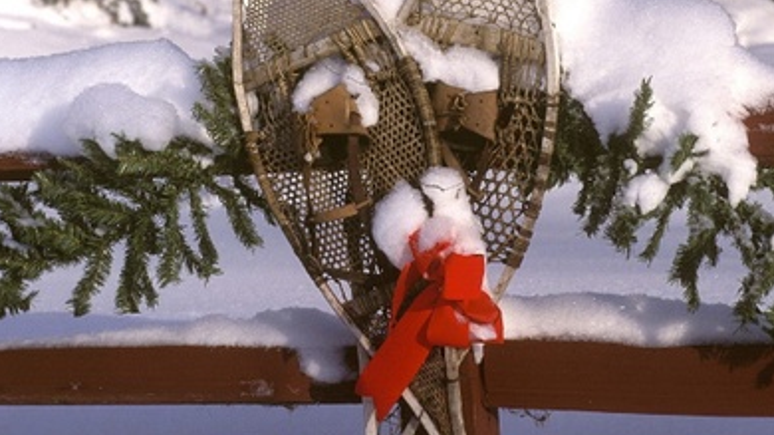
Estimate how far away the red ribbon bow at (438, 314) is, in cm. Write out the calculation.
Edges: (447, 241), (382, 420)
Physical size ≈ 35.3 cm
Apparent size = sqrt((447 - 382)^2 + (420 - 241)^2) = 190 px
Focal length ≈ 1310 px
Distance from the camera = focal length * physical size / apparent size = 1310 * 35.3 / 190 = 243.4 cm
